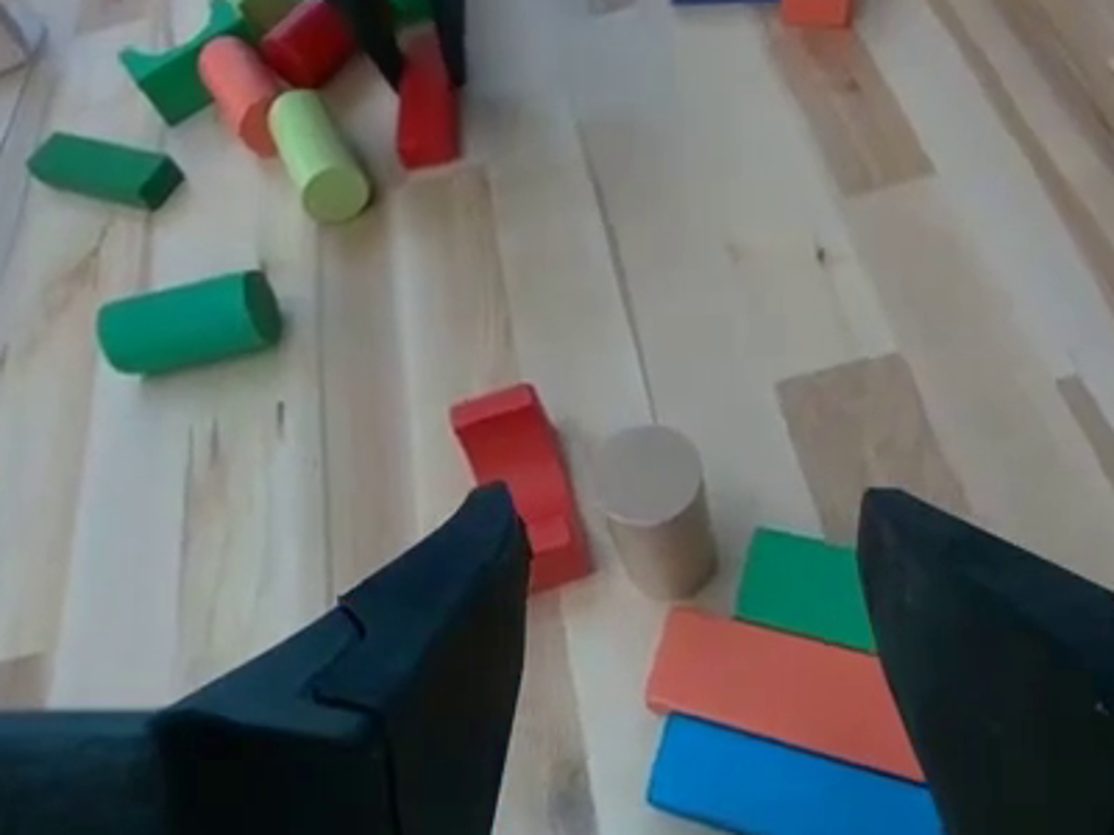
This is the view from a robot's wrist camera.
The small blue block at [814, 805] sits 0.234 m from the camera.
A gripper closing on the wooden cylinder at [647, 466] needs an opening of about 0.026 m.
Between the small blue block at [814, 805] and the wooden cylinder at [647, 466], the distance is 0.098 m.
